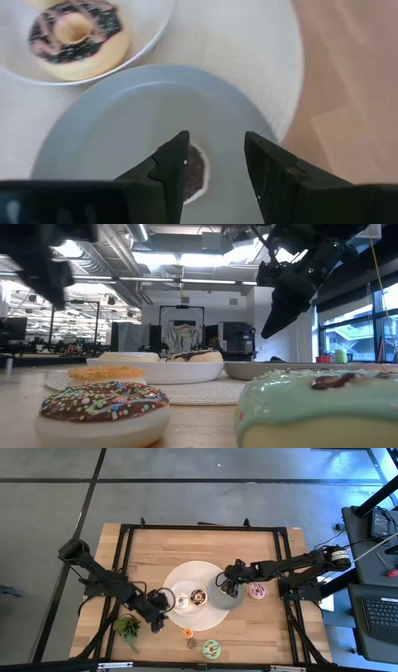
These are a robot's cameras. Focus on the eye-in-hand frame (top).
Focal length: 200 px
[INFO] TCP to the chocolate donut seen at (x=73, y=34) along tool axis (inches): 3.6
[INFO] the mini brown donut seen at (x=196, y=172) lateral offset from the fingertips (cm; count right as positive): -1.2
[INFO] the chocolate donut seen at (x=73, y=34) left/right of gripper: left
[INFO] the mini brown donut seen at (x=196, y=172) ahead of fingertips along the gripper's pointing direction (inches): 1.4
